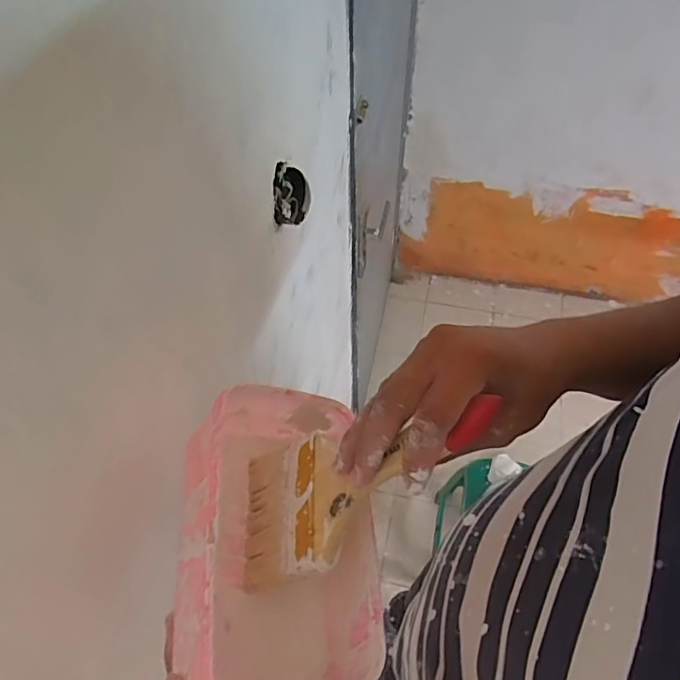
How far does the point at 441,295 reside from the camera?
2543 mm

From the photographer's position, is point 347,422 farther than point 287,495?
Yes

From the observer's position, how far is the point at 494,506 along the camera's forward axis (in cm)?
38.1

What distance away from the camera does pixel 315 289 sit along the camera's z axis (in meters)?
0.93

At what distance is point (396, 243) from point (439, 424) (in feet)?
7.29

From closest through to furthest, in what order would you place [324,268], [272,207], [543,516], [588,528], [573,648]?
[573,648], [588,528], [543,516], [272,207], [324,268]

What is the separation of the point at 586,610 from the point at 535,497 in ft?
0.31

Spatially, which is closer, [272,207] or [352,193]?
[272,207]

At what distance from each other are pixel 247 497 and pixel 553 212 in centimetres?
208.6

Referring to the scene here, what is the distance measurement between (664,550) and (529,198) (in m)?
2.11

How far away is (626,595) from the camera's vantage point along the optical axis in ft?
0.72

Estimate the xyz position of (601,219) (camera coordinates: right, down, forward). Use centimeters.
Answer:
(104.3, -47.8, 215.5)

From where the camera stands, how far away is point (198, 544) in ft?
1.06

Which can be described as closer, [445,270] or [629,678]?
[629,678]

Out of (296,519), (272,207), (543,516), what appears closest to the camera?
(543,516)

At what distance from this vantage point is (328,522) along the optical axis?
32.8cm

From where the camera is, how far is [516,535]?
323mm

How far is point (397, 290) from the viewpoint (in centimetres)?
248.0

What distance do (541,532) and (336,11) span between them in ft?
2.26

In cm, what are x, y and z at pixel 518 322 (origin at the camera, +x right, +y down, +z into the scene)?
(82.3, -8.1, 249.9)

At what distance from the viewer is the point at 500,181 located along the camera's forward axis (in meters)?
2.11

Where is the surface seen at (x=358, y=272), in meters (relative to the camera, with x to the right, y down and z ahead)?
(0.046, -0.164, 1.340)

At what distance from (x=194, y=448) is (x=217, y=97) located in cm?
31.6
